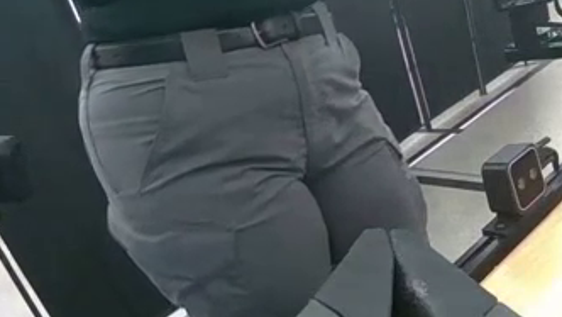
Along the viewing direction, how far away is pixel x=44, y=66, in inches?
The depth is 77.8 in.
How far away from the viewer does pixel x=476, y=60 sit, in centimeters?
It's about 353.9 cm away.
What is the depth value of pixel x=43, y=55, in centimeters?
About 196.7 cm.
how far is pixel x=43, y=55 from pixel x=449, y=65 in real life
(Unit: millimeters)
About 2390 mm.
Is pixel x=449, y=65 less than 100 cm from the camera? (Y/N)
N.
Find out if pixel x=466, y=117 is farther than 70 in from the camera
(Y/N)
Y.
